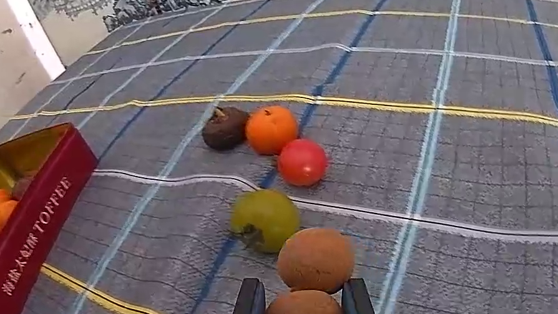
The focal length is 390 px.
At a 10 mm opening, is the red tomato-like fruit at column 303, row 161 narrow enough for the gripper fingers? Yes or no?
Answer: no
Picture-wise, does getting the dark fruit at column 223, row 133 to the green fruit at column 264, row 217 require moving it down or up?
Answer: down
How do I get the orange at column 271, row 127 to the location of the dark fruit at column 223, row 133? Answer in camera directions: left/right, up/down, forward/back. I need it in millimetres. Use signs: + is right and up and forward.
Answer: (-40, 0, 22)
